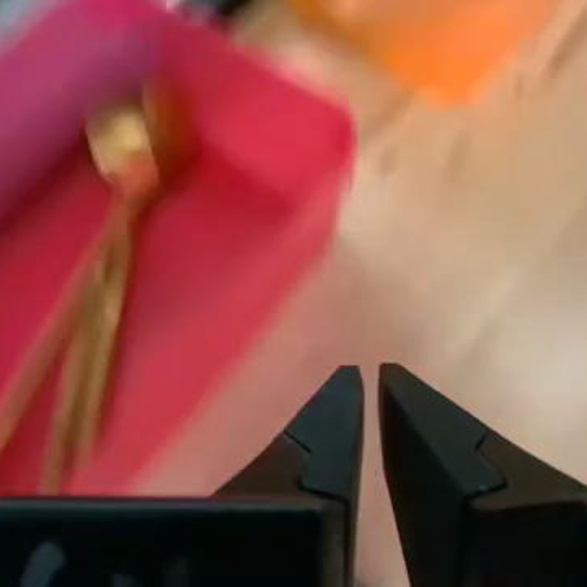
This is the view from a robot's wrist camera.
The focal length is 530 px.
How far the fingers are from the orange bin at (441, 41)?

8.1 inches

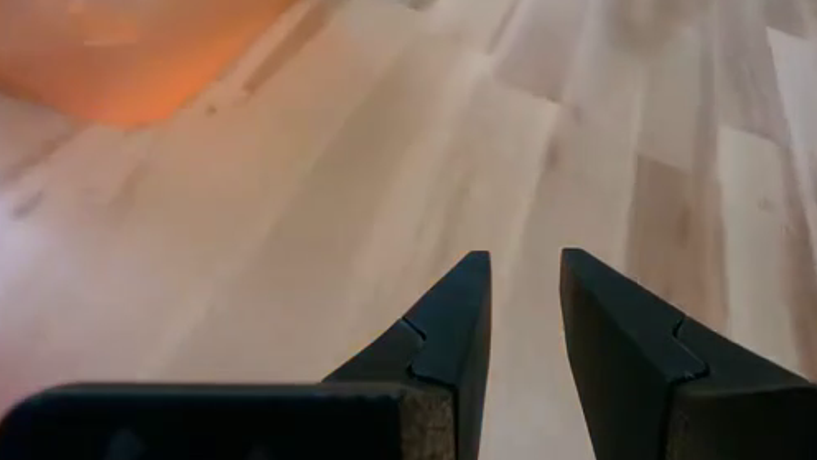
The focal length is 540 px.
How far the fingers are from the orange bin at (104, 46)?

6.7 inches

